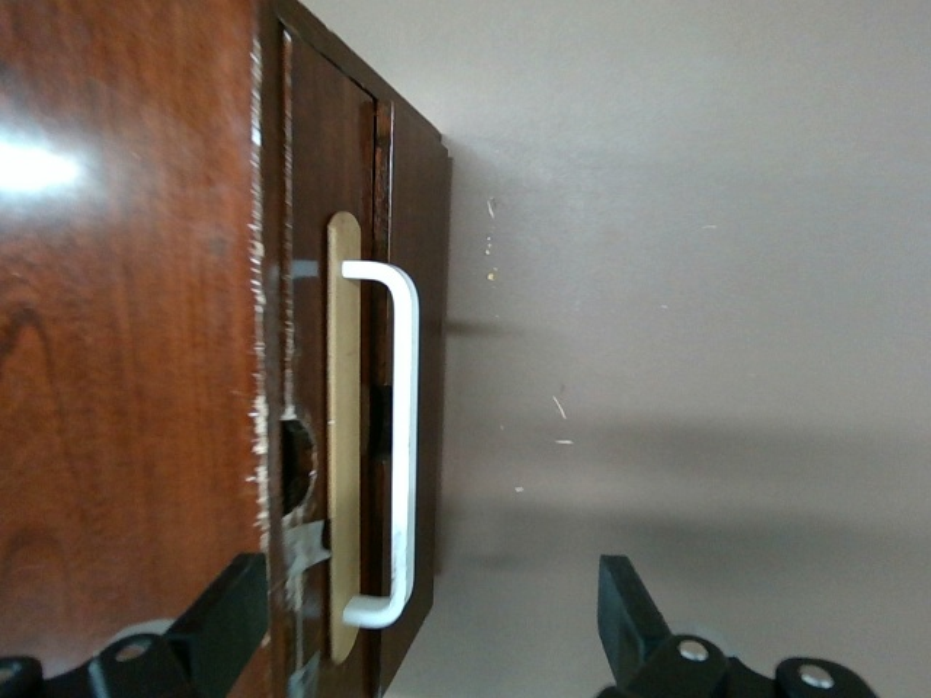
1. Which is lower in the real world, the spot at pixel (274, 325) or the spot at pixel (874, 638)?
The spot at pixel (874, 638)
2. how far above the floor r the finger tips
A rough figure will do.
23 cm
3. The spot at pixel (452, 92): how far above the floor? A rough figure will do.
0 cm
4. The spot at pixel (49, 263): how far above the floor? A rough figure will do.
21 cm
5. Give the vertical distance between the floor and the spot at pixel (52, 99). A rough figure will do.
21 cm
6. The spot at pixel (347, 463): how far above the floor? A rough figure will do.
16 cm
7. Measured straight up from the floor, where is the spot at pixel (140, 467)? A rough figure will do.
21 cm
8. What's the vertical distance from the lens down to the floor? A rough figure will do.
38 cm
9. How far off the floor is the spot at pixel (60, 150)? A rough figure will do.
21 cm
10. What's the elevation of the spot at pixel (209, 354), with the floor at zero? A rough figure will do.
21 cm
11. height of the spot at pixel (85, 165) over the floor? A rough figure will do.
21 cm
